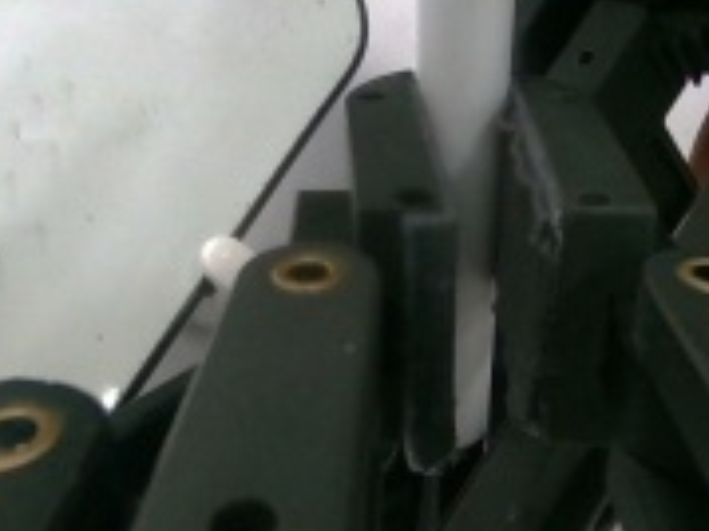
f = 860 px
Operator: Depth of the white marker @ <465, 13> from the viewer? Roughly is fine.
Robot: 0.10 m
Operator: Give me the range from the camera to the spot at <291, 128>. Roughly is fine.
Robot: 0.25 m
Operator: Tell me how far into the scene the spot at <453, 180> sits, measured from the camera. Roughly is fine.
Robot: 0.11 m
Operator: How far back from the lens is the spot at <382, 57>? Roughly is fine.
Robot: 0.32 m
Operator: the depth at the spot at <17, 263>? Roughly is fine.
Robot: 0.19 m
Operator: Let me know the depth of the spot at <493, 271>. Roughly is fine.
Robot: 0.11 m
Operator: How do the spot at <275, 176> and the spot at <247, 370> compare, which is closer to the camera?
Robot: The spot at <247, 370>
